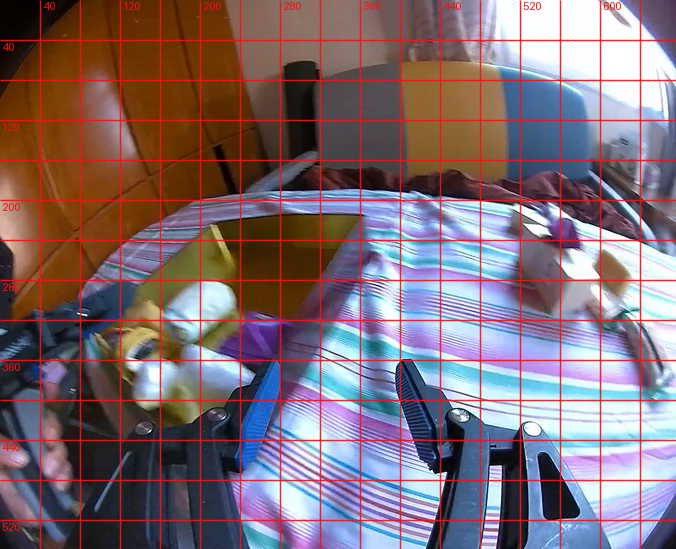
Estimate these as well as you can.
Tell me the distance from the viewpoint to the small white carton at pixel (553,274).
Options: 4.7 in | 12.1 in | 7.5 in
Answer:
7.5 in
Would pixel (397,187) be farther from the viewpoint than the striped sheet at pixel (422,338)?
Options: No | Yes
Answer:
Yes
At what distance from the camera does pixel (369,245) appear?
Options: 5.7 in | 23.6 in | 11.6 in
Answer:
11.6 in
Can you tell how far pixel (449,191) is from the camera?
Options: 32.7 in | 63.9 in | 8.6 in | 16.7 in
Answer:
16.7 in
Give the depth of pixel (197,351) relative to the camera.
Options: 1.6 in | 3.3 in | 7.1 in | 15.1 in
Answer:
7.1 in
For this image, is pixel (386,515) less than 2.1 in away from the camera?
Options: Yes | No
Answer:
No
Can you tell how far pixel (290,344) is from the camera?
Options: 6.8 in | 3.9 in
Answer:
6.8 in
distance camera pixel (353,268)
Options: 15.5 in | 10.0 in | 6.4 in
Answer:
10.0 in
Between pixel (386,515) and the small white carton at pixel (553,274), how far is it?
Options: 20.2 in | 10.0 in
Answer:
10.0 in
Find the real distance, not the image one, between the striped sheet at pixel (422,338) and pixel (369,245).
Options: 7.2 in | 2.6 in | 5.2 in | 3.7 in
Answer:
5.2 in
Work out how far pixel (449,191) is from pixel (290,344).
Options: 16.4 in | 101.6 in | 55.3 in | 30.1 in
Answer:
16.4 in
